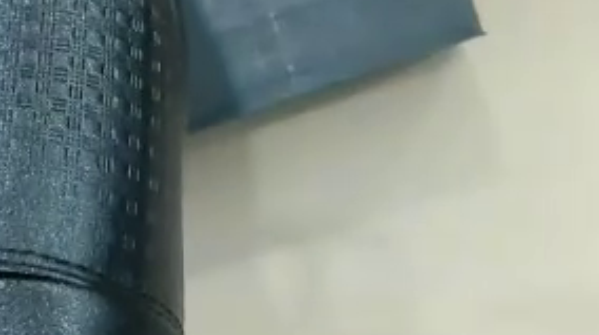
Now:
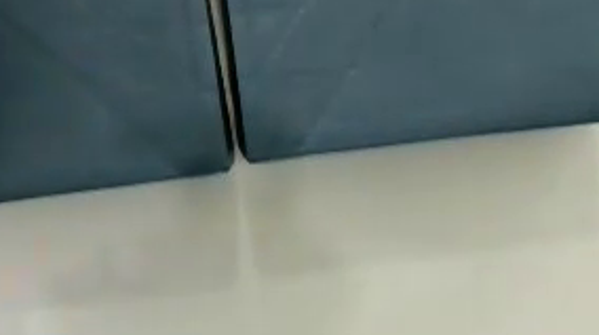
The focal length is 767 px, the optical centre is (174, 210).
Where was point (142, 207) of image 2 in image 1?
hidden
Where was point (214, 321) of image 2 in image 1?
out of view
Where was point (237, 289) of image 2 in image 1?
hidden
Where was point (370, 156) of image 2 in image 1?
[235, 149]
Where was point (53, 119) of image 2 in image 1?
out of view
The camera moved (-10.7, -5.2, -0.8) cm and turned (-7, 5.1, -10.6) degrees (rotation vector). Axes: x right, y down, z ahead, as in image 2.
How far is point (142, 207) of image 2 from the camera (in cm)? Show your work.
Same point in image 1: hidden, so can't triangulate
Estimated depth ≈ 45.0 cm
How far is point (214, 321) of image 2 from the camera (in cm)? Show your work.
Same point in image 1: out of view, so can't triangulate
Estimated depth ≈ 44.5 cm
